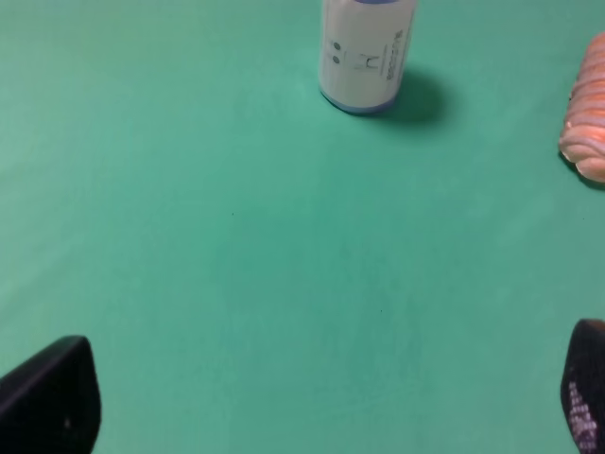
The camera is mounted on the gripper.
How much distance separates the camera from point 65,49?
=> ~47.5 centimetres
How do point 88,42 and point 283,257 compare, which is closer to the camera?
=> point 283,257
Guess how far point 40,84 is from the lens.
=> ~45.4 centimetres
